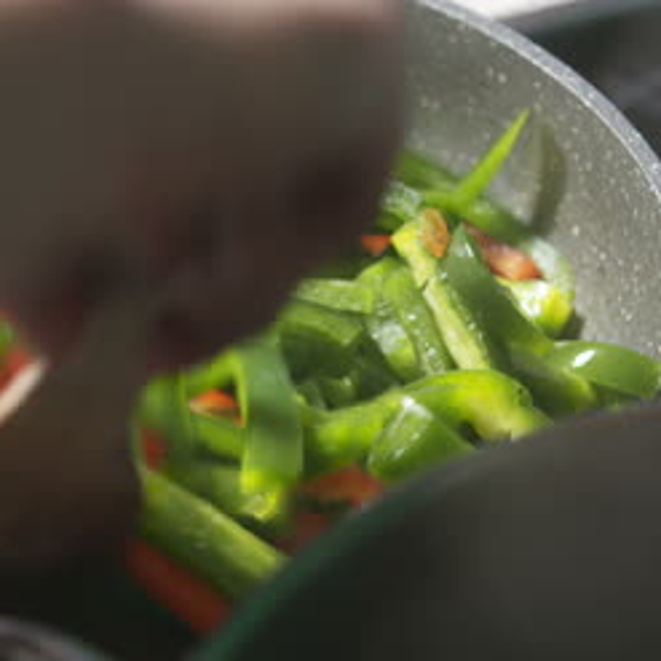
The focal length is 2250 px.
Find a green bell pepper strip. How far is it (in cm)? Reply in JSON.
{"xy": [434, 394], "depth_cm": 62.5}
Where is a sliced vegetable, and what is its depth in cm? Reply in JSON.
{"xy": [268, 429], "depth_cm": 60.9}
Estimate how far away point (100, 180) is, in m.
0.394
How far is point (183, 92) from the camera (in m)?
0.398
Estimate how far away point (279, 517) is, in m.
0.607
